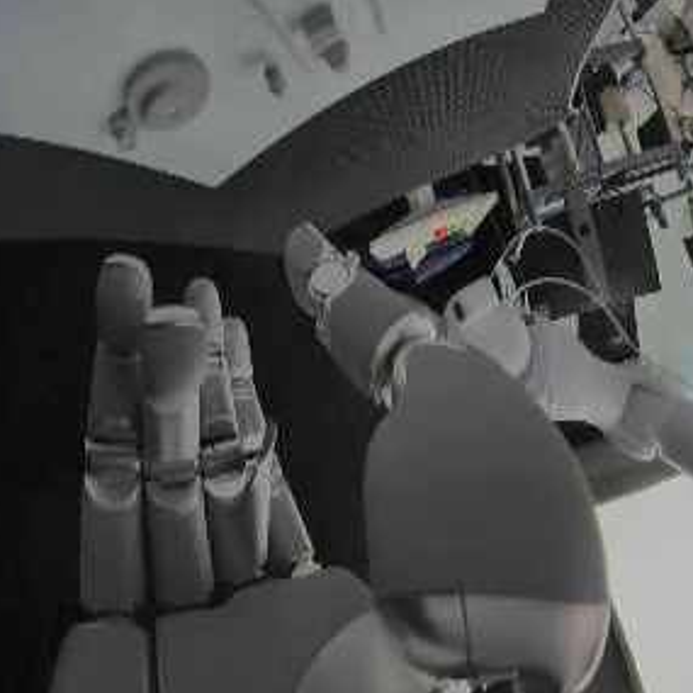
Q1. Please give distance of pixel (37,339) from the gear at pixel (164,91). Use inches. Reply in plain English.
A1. From pixel (37,339) to the gear at pixel (164,91) it is 9.0in.

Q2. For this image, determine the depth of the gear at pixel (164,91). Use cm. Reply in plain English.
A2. In this image, the depth of the gear at pixel (164,91) is roughly 17.1cm.

